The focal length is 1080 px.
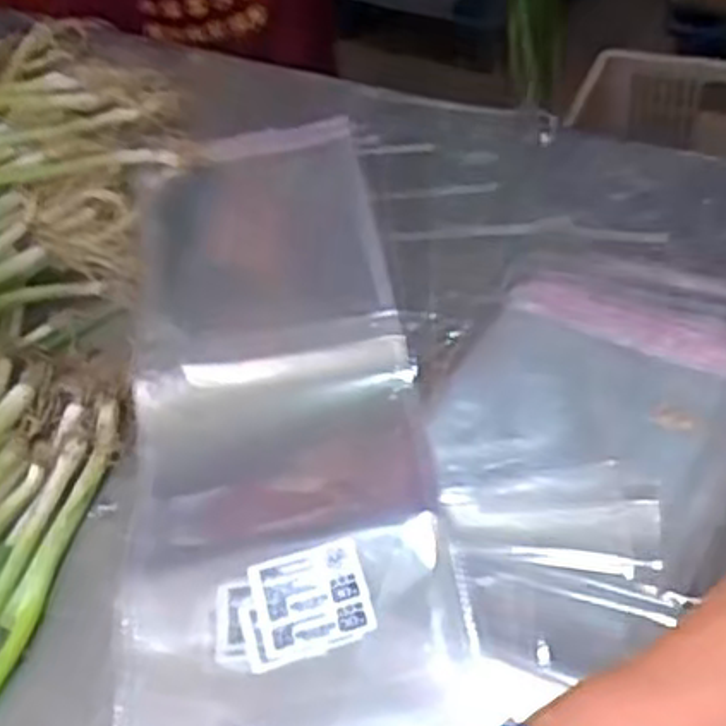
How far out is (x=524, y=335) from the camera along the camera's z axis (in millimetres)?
750

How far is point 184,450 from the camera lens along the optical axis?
2.294 feet

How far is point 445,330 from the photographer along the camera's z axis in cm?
77.4

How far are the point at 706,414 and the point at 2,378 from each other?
1.519 ft

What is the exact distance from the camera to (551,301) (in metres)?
0.775

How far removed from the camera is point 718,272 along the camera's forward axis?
0.785 meters

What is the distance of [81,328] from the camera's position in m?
0.825

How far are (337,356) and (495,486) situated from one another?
0.155m

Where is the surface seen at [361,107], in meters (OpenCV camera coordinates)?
(-0.001, -0.235, 0.990)

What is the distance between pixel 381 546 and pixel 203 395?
0.590 ft

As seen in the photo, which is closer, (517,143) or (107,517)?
(107,517)

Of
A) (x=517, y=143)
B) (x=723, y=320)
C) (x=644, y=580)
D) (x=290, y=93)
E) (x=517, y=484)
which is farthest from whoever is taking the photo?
(x=290, y=93)

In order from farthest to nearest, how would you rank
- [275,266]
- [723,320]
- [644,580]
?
1. [275,266]
2. [723,320]
3. [644,580]

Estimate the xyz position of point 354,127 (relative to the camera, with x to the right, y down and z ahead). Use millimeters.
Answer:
(-8, -211, 968)

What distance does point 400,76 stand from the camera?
2601mm

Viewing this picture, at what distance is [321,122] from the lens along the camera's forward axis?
0.981 metres

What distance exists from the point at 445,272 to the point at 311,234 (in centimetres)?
12.1

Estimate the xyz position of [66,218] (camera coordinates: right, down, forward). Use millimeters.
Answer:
(-237, -115, 868)

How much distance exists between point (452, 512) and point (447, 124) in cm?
44.4

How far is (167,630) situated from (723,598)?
321 mm

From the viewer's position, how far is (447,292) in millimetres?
801

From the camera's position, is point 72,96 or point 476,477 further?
point 72,96
